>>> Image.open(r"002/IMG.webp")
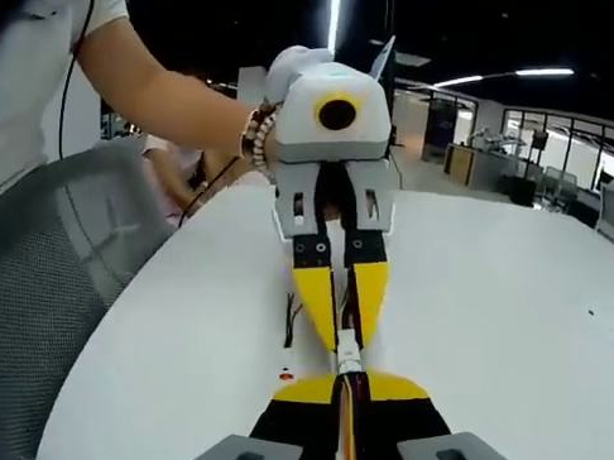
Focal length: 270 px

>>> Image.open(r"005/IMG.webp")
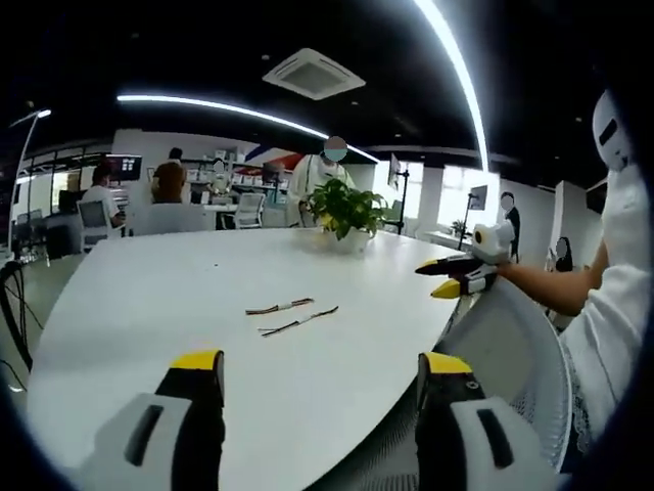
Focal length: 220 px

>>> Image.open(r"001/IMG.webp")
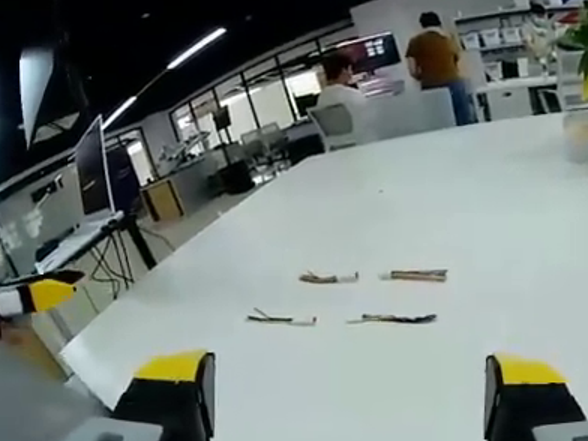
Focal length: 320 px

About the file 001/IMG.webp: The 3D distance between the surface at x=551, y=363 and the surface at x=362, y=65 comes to 3.322 meters.
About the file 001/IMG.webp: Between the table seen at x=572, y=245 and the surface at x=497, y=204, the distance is 0.163 meters.
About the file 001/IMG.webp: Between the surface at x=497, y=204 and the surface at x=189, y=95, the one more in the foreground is the surface at x=497, y=204.
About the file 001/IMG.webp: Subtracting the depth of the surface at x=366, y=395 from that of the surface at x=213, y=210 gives 4.381 meters.
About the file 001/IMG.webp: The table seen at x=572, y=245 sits 0.256 meters from the camera.
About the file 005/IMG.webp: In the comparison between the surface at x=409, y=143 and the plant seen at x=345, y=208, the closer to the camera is the plant seen at x=345, y=208.
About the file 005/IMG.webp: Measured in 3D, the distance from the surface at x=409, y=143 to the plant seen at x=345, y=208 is 4.894 meters.
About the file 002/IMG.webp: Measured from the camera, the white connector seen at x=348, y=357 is 0.126 meters away.
